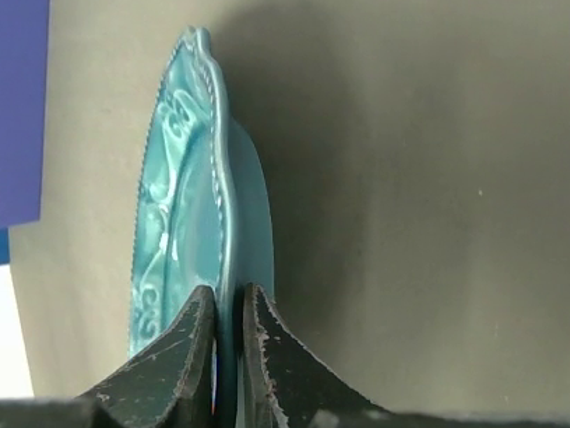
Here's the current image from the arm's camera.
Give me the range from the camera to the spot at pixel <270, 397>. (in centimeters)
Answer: 7.5 centimeters
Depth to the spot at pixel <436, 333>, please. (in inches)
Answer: 6.9 inches
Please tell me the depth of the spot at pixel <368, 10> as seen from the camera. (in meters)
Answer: 0.173 meters
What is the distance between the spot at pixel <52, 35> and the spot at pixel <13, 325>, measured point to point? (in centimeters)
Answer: 53.1 centimeters
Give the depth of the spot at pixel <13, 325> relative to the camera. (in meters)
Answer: 0.770 meters
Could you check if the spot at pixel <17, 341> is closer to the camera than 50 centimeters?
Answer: No
